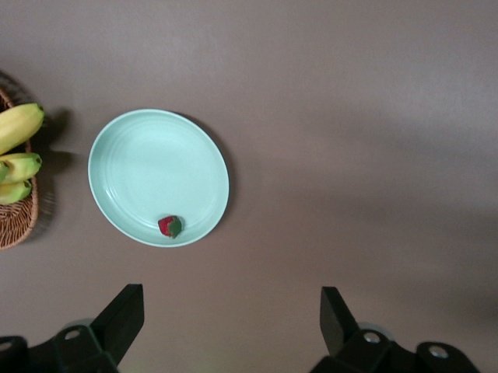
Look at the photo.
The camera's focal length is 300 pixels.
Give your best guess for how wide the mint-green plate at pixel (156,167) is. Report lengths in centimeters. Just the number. 19.6
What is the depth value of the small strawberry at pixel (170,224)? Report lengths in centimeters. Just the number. 43.2
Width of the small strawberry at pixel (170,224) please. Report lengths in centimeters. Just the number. 3.1
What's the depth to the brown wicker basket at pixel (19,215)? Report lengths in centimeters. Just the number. 46.3
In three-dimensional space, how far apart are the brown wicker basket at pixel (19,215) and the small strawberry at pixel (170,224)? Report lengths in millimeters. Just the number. 244
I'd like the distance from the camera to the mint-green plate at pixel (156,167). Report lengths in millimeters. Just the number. 430
